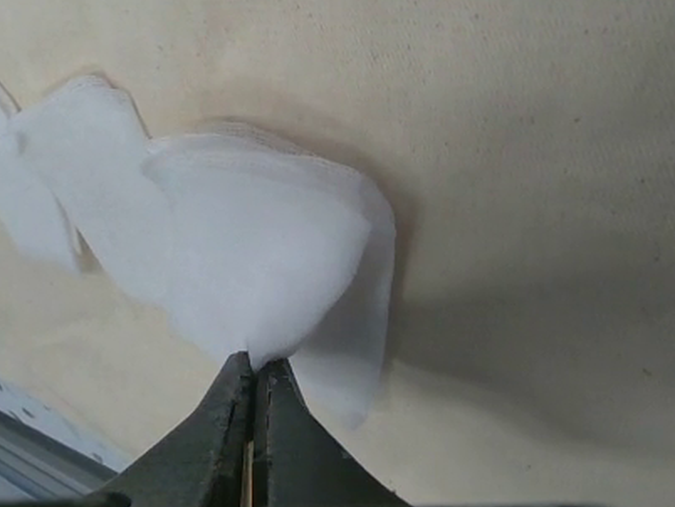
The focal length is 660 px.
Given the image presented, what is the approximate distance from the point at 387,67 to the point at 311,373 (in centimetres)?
8.2

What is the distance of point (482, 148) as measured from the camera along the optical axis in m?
0.104

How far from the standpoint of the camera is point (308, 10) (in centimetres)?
10.8

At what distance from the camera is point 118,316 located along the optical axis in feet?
0.708

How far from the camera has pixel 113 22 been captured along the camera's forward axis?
0.443 feet

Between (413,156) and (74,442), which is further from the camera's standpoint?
(74,442)

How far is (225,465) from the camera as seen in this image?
8.4 centimetres

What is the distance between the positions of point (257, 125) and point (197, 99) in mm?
16

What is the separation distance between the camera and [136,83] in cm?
14.2

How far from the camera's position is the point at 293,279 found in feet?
0.438

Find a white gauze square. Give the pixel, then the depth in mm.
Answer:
(262, 250), 135 mm

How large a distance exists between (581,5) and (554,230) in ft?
0.114

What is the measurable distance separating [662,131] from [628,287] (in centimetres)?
2.7

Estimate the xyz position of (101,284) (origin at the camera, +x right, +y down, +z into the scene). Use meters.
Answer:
(-0.077, 0.010, 0.210)

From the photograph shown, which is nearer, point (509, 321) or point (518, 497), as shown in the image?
point (509, 321)

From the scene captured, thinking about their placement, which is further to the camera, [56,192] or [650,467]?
[56,192]

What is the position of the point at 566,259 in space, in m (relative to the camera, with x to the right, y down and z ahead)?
(0.037, 0.001, 0.107)

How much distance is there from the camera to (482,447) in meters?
0.146
